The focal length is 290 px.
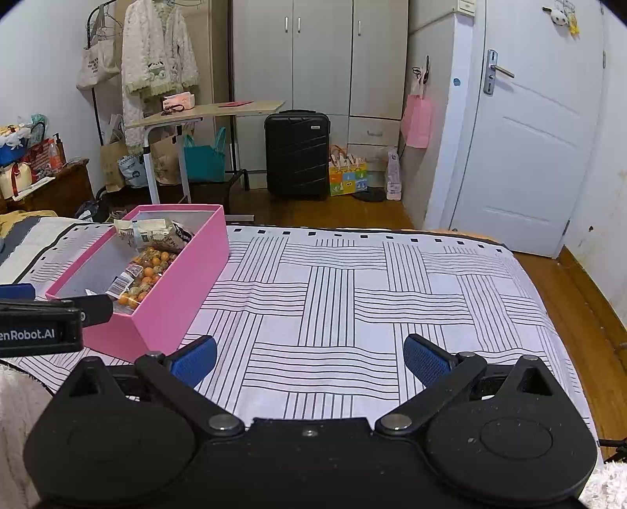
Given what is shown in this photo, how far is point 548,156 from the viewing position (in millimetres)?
1038

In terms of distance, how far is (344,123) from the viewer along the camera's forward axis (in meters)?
1.679

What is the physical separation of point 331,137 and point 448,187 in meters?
0.843

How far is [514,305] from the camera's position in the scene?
17.00 inches

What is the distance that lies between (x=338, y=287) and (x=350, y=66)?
1.601 m

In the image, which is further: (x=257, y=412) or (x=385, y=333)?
(x=385, y=333)

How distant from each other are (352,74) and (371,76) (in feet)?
0.390

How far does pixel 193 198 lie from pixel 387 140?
1.274m

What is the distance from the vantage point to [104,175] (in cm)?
158.2

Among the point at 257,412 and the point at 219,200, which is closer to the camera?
the point at 257,412

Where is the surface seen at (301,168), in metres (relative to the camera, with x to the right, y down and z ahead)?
(-0.046, -0.600, 1.633)

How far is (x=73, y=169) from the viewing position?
3.315 ft

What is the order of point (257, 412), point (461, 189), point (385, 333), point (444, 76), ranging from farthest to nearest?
point (461, 189), point (444, 76), point (385, 333), point (257, 412)

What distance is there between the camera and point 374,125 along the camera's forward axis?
5.533ft

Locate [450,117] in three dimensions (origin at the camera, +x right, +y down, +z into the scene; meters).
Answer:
(0.627, -0.690, 1.063)

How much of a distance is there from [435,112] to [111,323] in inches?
58.00

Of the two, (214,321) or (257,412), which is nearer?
(257,412)

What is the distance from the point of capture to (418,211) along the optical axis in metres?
1.498

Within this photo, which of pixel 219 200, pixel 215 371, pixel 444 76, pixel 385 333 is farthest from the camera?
pixel 219 200

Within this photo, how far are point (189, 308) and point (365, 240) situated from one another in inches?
14.70

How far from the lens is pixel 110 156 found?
1.471m

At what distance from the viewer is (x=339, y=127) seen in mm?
1694

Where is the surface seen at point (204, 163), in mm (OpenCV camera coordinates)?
(-583, -601, 1477)
